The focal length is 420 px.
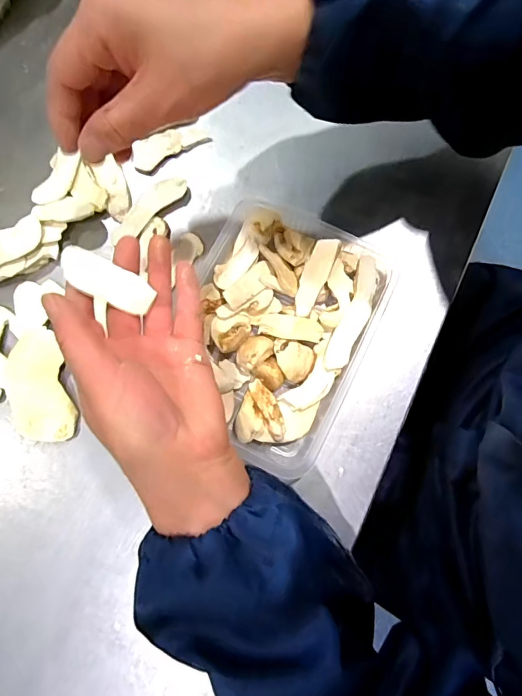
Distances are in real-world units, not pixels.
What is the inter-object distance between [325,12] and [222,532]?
257 millimetres

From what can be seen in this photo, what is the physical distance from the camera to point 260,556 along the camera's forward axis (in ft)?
0.68

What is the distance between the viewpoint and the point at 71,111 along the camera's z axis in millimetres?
234

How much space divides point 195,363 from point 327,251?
139 millimetres

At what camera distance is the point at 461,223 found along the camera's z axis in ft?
1.14

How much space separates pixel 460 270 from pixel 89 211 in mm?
301

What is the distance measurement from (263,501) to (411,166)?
0.977ft

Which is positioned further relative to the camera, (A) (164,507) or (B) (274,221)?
(B) (274,221)

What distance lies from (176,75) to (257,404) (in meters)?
0.20

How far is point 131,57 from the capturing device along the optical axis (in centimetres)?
21.2

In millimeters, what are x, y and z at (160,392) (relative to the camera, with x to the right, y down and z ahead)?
(-52, 23, 220)

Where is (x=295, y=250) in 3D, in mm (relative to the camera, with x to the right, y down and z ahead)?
(27, -75, 328)

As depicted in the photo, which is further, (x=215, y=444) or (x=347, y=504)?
(x=347, y=504)

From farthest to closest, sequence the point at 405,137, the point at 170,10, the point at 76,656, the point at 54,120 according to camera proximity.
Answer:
the point at 405,137, the point at 76,656, the point at 54,120, the point at 170,10

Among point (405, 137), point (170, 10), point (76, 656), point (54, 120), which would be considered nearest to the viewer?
point (170, 10)

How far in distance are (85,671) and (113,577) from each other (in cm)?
5.9

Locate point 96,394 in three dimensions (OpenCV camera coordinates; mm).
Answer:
(-80, 22, 206)

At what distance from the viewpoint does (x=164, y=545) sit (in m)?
0.21

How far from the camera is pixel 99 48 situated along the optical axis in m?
0.21

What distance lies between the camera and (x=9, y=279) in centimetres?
33.3

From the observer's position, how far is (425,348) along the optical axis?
1.083 feet

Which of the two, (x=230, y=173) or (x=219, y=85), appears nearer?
(x=219, y=85)

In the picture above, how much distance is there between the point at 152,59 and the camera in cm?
20.9
